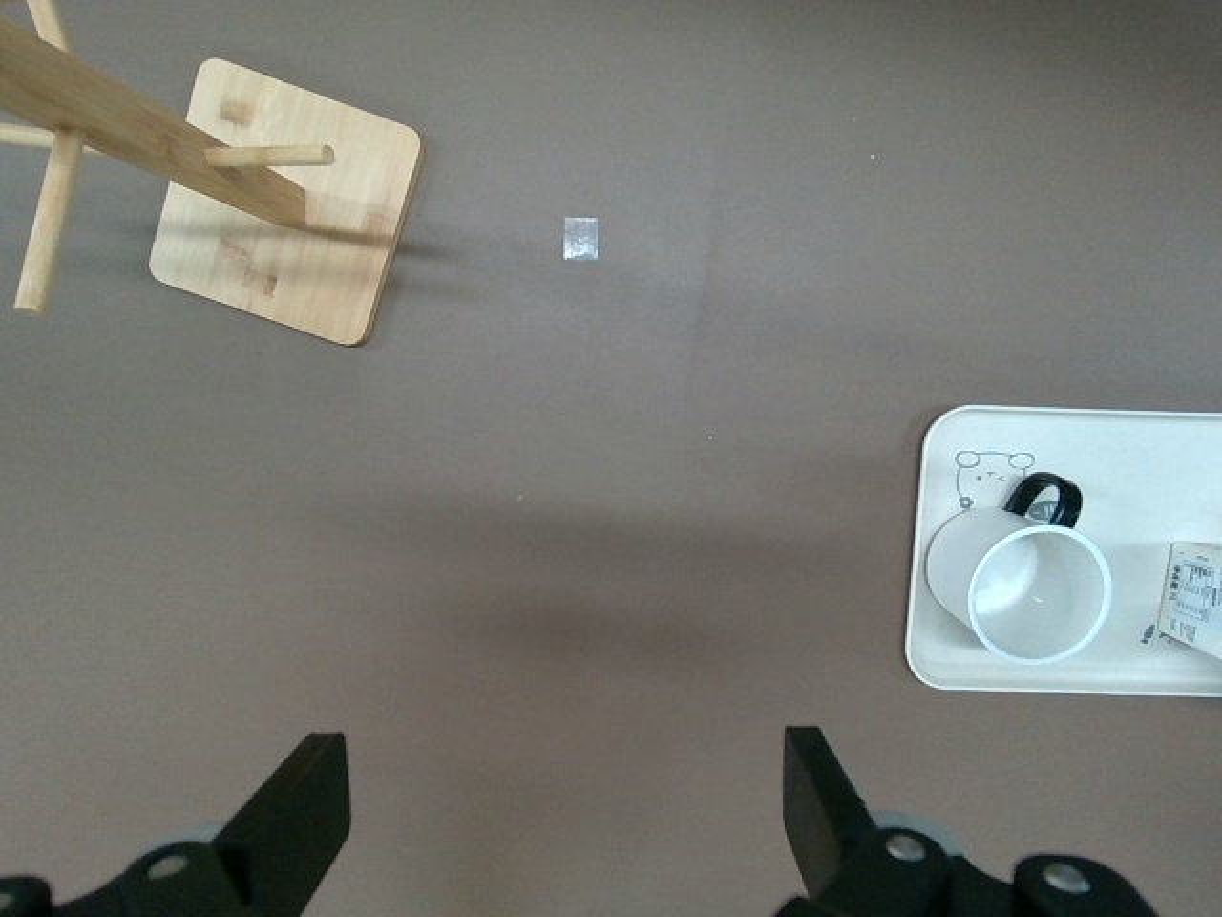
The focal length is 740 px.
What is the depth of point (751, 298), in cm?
53.7
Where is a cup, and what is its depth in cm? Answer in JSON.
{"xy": [1028, 583], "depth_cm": 56.2}
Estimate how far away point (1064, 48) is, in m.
0.516
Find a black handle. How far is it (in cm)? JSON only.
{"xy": [1037, 482], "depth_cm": 52.7}
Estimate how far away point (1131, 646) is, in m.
0.573
